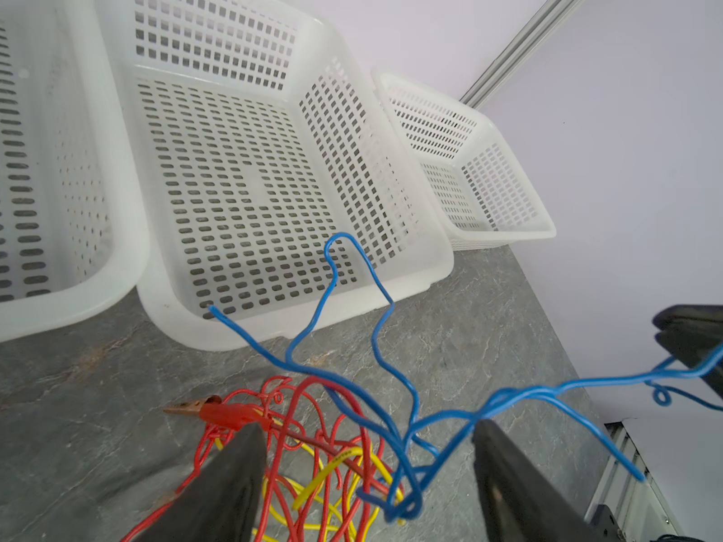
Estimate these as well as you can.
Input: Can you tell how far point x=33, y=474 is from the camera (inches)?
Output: 6.7 in
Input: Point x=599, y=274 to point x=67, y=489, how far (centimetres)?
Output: 77.3 cm
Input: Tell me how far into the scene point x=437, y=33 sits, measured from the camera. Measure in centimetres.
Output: 56.2 cm
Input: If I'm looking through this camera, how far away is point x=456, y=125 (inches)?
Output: 22.3 in
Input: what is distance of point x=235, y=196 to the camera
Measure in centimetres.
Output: 31.1 cm
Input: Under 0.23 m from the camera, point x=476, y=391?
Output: No
